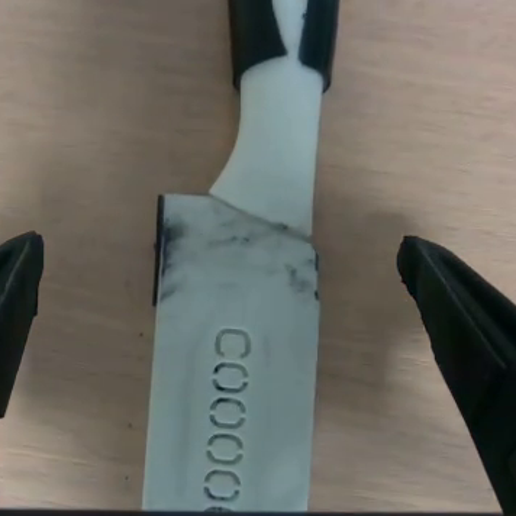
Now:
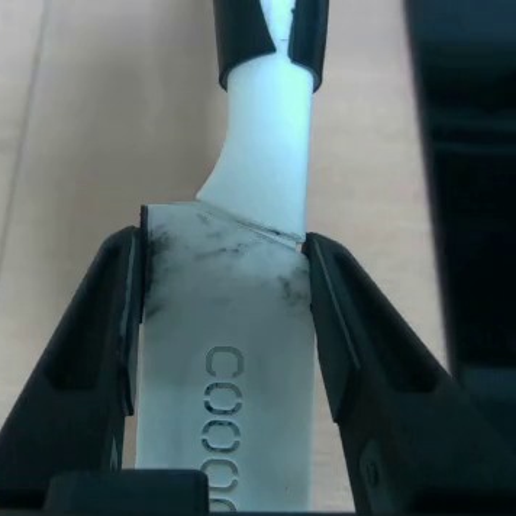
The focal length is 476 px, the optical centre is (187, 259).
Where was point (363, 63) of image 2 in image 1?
out of view
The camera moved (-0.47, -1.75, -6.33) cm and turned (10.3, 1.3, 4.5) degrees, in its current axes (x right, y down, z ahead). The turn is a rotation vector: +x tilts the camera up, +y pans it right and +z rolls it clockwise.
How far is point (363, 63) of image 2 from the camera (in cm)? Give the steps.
Same point in image 1: out of view, so can't triangulate
Estimated depth ≈ 25.1 cm
